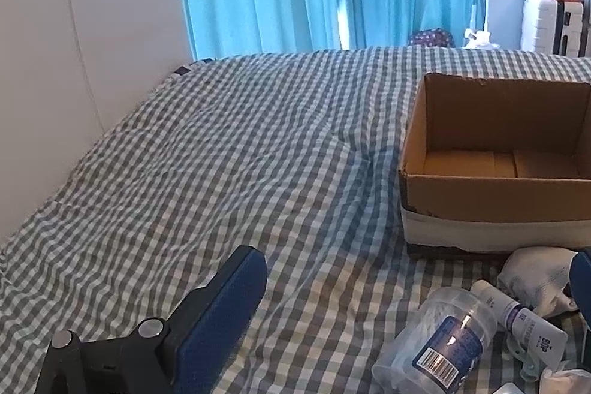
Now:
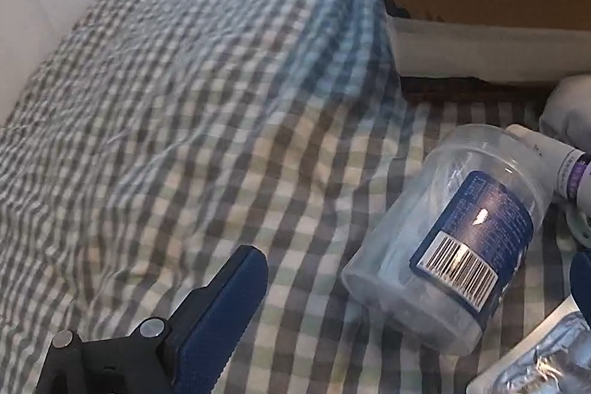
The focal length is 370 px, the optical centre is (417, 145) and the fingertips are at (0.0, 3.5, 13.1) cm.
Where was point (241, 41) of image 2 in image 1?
[289, 195]
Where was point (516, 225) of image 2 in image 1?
[471, 346]
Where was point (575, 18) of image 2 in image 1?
[525, 217]
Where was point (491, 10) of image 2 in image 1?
[469, 213]
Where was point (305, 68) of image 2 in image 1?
[342, 232]
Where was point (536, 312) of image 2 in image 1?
[482, 393]
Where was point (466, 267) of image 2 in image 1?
[441, 366]
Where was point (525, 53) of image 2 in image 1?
[492, 234]
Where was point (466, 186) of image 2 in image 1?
[443, 324]
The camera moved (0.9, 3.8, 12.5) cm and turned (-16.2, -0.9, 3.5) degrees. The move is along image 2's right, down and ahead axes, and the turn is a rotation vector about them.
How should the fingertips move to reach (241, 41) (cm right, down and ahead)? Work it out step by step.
Match in image 1: (289, 195)
Lens distortion: too large to triangulate
Estimated depth ≈ 27.6 cm
Right of the camera ≈ -14.8 cm
Down from the camera ≈ -8.8 cm
Offset = (right, down, depth) - fingertips = (-14.8, -8.8, 27.6) - (0.0, 3.5, 13.1) = (-14.8, -12.3, 14.5) cm
Between the fingers? no
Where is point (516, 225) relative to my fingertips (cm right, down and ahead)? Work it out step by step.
Match in image 1: (471, 346)
Lens distortion: too large to triangulate
Estimated depth ≈ 14.0 cm
Right of the camera ≈ 3.9 cm
Down from the camera ≈ 3.1 cm
Offset = (right, down, depth) - fingertips = (3.9, 3.1, 14.0) - (0.0, 3.5, 13.1) = (3.9, -0.4, 0.9) cm
Between the fingers? maybe
